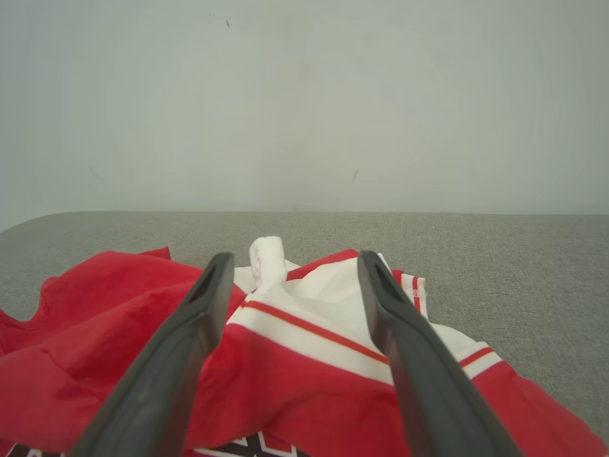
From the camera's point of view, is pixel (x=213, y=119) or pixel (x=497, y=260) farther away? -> pixel (x=213, y=119)
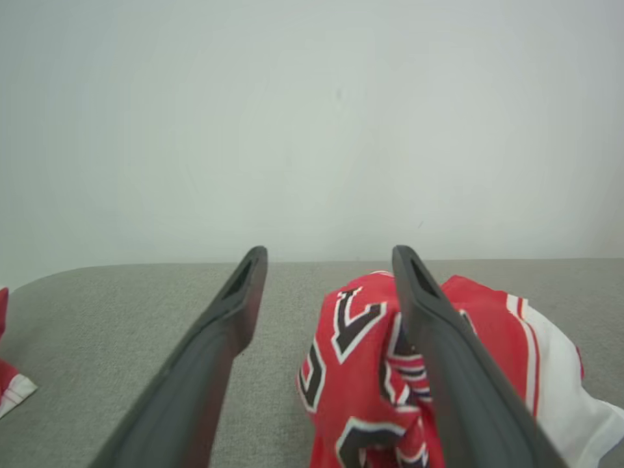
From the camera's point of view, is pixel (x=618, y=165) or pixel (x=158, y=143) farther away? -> pixel (x=618, y=165)
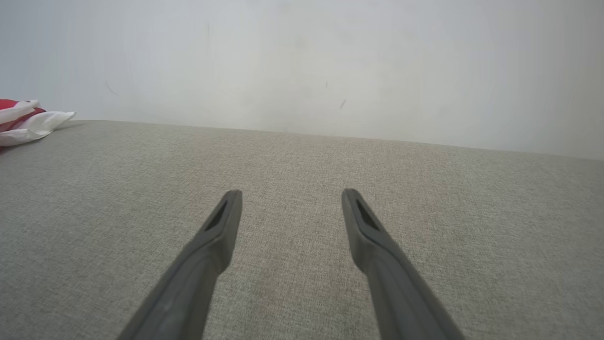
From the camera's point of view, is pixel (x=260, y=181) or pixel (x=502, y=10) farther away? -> pixel (x=502, y=10)
